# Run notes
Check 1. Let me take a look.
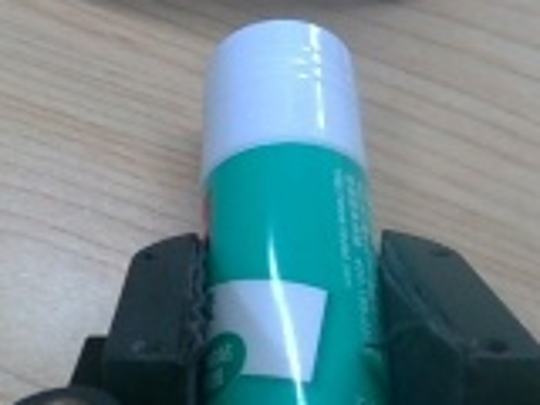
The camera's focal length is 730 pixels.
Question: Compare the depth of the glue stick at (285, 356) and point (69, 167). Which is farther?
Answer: point (69, 167)

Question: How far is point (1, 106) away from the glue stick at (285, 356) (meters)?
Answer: 0.090 m

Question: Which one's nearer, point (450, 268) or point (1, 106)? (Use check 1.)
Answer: point (450, 268)

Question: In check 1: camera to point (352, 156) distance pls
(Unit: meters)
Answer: 0.101 m

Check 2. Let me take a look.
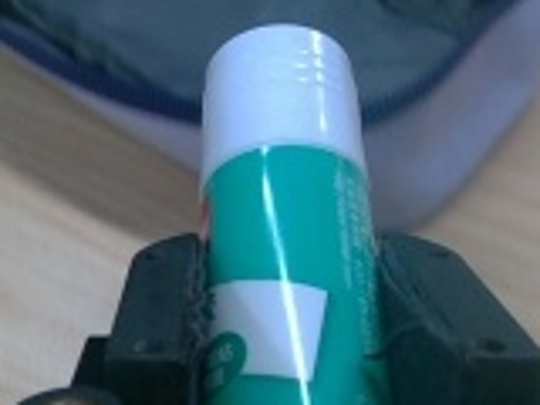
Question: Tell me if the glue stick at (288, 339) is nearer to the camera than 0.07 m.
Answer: no

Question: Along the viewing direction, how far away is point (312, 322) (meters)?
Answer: 0.089 m

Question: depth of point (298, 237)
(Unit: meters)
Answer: 0.096 m

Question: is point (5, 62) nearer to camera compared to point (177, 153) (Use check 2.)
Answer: no

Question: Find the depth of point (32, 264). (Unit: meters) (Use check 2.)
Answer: 0.185 m

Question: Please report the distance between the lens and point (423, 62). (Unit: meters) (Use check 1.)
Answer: 0.150 m

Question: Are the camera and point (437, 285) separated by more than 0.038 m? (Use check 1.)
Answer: yes

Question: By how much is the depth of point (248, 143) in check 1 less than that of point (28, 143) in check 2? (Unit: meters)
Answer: 0.117 m

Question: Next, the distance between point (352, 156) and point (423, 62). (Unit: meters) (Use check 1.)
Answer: 0.057 m

